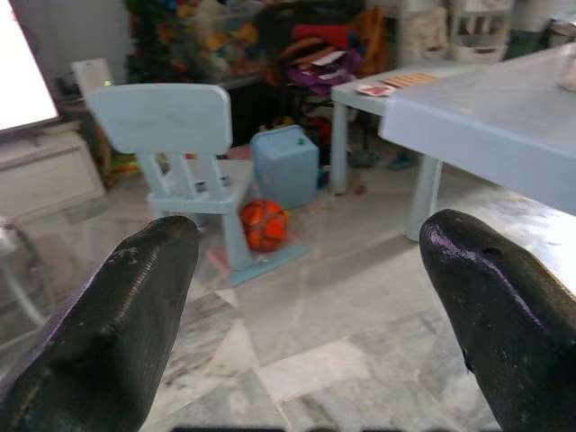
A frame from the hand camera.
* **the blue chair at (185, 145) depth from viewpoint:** 95 centimeters
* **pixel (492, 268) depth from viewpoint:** 7 centimeters
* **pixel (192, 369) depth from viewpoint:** 94 centimeters
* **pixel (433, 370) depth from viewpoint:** 91 centimeters
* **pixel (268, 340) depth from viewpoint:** 100 centimeters
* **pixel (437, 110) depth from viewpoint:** 32 centimeters
